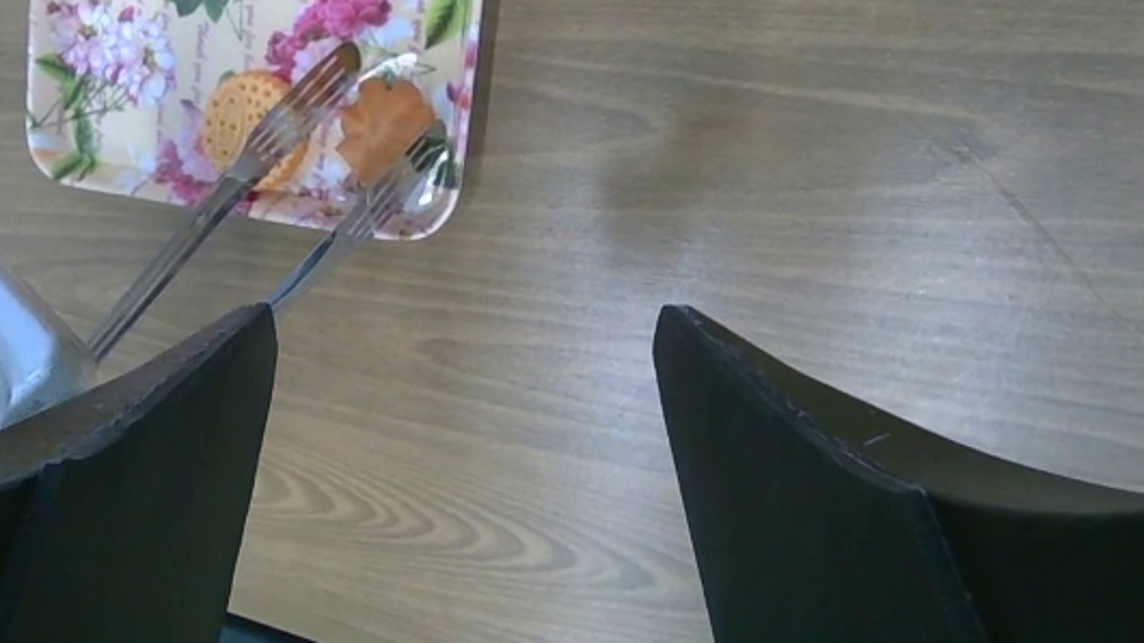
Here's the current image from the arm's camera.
[request] Pushing the orange dotted cookie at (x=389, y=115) leftward: does that bring it nearer the image centre?
[reply] No.
[request] After the wrist spins the camera 360 degrees about its viewing axis, where does the orange dotted cookie appear, right or left?
[reply] Left.
